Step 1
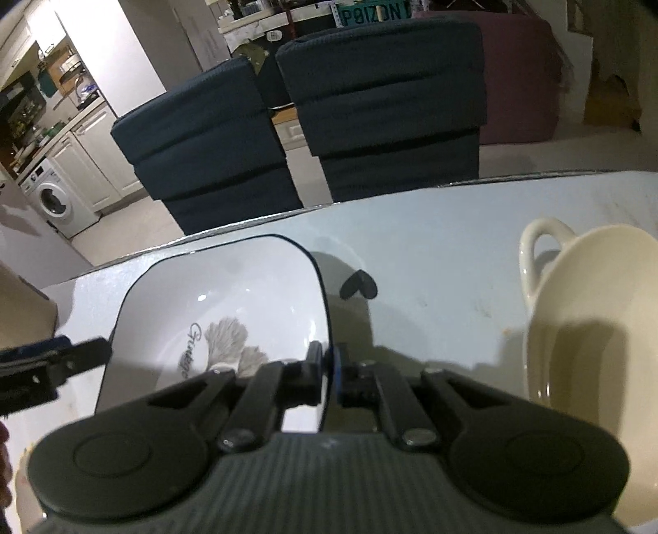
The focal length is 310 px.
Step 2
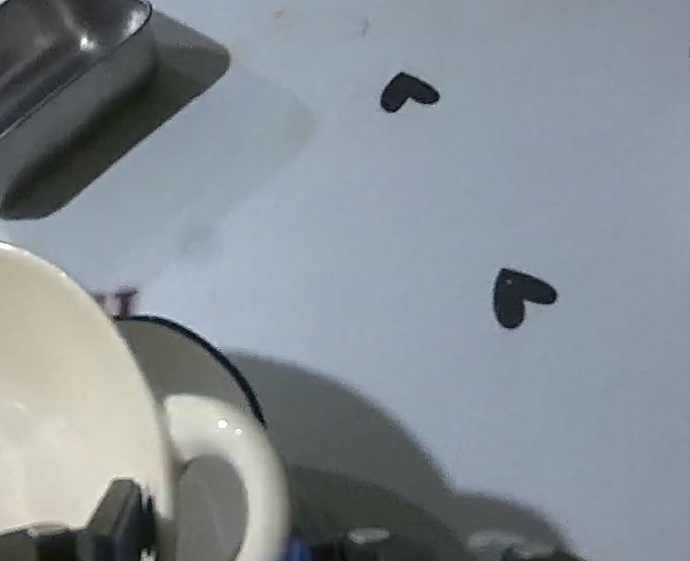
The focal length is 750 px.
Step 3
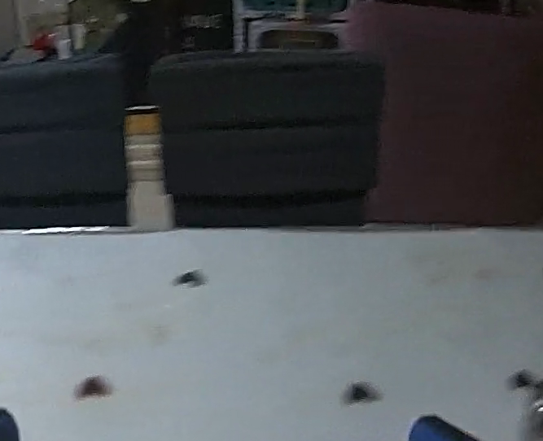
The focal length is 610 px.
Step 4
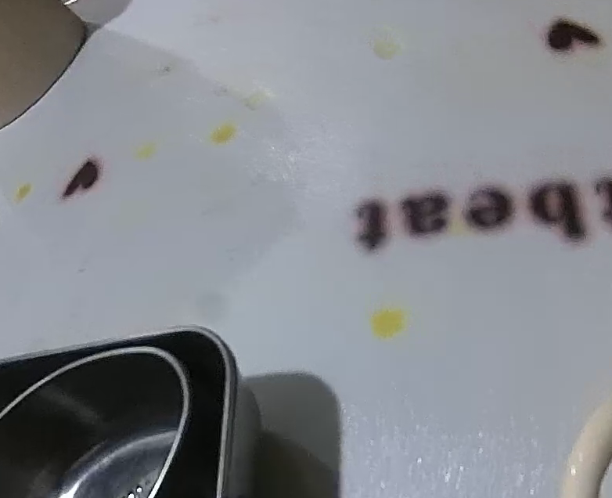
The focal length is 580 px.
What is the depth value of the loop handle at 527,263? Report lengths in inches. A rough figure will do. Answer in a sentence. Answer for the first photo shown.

From where the picture was taken, the loop handle at 527,263 is about 5 in away.

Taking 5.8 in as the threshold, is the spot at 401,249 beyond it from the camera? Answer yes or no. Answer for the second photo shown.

Yes

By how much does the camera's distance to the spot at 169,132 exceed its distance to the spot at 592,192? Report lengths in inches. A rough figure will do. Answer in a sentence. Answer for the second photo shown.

Taking the spot at 592,192 as the reference, the spot at 169,132 is farther away by 2 in.

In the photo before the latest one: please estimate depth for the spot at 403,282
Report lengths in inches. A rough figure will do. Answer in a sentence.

The spot at 403,282 lies at roughly 25 in from the camera.

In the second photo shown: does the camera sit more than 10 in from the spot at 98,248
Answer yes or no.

Yes

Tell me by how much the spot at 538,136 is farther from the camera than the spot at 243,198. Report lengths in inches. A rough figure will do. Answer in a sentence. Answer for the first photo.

The difference in camera distance, the spot at 538,136 minus the spot at 243,198, is 25 in.

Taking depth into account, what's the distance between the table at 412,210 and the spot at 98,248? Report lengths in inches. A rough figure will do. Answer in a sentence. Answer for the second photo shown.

Measured point to point, the table at 412,210 and the spot at 98,248 are 5 in apart.

